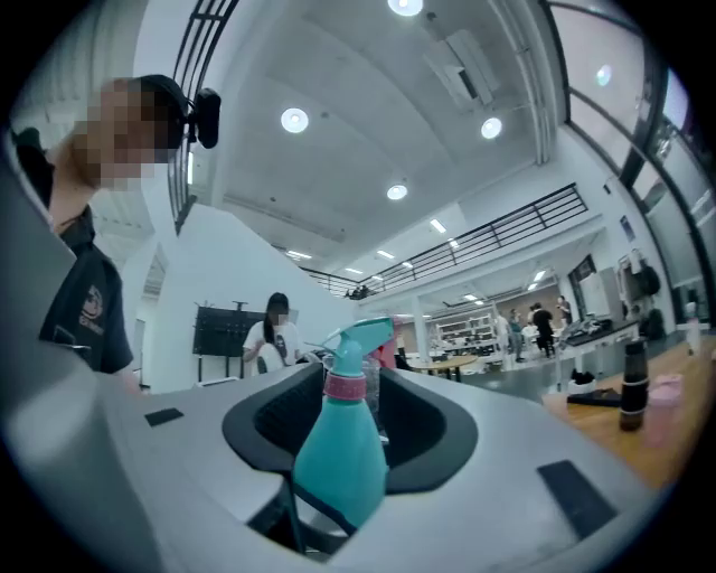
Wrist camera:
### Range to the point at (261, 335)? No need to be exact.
57 in

